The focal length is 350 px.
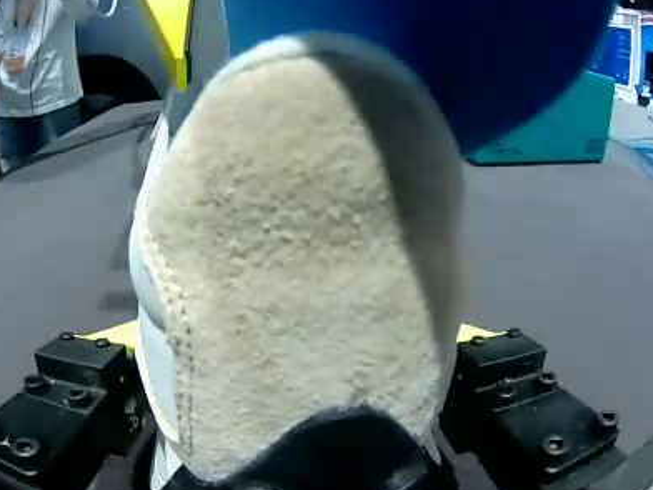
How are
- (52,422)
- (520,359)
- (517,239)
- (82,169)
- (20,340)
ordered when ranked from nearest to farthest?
(52,422)
(520,359)
(20,340)
(517,239)
(82,169)

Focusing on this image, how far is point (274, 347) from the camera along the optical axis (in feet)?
0.167

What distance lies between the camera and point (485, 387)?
73mm

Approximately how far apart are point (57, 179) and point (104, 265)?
22.1 cm

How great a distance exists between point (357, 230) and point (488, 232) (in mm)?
238

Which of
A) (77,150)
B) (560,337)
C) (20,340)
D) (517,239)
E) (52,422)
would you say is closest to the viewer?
(52,422)

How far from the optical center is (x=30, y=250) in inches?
7.50

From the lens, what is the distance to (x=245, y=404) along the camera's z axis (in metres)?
0.052

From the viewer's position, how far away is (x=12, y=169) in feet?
1.089

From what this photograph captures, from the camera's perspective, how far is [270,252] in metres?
0.049

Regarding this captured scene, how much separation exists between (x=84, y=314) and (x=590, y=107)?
62.1cm

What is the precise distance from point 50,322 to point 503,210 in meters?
0.342

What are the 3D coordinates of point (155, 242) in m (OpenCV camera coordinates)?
(-0.027, 0.000, 0.052)

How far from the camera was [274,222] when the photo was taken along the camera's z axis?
48 millimetres

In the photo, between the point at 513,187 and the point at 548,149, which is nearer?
the point at 513,187

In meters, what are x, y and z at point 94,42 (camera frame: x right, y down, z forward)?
(-1.677, -1.420, 1.838)

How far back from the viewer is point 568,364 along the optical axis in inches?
5.44

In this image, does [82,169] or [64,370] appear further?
[82,169]

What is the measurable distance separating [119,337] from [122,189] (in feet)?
0.867

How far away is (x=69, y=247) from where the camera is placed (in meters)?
0.202

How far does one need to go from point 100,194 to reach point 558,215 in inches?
17.03

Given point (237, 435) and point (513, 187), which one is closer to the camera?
point (237, 435)

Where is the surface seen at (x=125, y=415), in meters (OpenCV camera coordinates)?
(-0.048, 0.045, 0.071)
